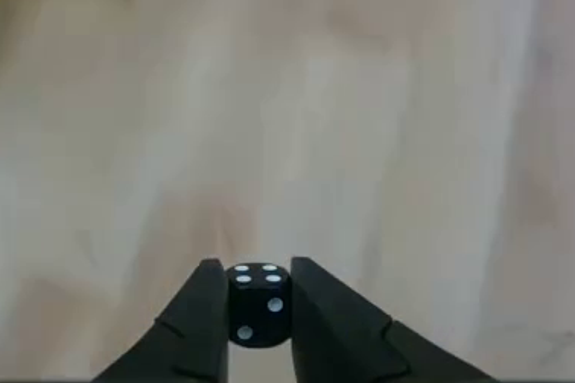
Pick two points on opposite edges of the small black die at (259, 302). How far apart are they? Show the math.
True span ≈ 1.8 cm
Endpoints: (259, 263), (259, 347)
Span in the image = 347 - 263 = 84 px
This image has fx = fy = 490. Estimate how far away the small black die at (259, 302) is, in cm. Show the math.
Distance from the camera = focal length × true span / span in the image = 490 × 1.8 / 84 = 10.5 cm
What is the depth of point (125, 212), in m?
0.205
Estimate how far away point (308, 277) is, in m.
0.095
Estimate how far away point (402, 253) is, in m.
0.199
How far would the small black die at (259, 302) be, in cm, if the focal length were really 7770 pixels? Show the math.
Distance from the camera = focal length × true span / span in the image = 7770 × 1.8 / 84 = 166.5 cm
